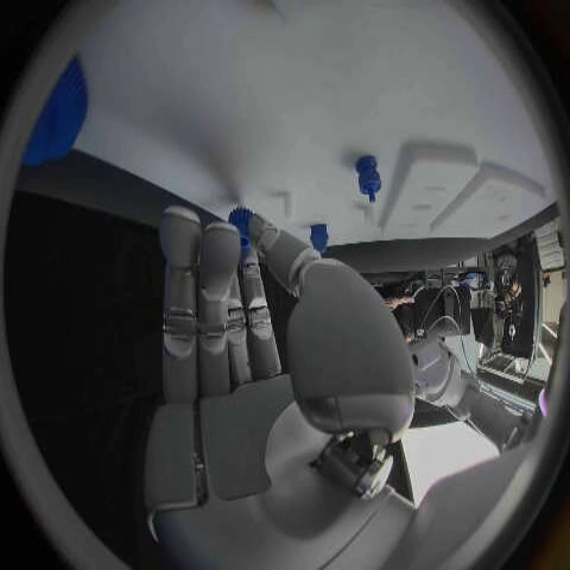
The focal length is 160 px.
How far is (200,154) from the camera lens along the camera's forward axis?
0.245ft

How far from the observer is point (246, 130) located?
6.4cm

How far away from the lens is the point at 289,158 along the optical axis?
0.085 meters

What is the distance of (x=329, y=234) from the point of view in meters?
0.199

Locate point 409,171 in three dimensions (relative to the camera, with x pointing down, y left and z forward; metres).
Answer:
(-0.054, -0.077, 0.069)

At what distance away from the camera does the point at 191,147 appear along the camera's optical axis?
2.70 inches

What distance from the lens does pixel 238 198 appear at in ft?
0.400

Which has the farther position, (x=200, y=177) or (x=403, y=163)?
(x=200, y=177)

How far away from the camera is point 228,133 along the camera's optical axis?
65 millimetres

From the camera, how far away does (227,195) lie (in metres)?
0.116

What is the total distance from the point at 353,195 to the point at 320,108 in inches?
2.94

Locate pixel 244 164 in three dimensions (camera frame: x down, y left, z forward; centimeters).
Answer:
(-5.9, 2.2, 8.7)

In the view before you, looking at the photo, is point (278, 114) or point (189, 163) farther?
point (189, 163)

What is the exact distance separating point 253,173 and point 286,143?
0.101 feet

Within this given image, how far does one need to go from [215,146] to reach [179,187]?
46 millimetres

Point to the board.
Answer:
[297, 83]

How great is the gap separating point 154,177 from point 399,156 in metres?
0.158

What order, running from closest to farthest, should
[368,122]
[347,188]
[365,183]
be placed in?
[368,122]
[365,183]
[347,188]
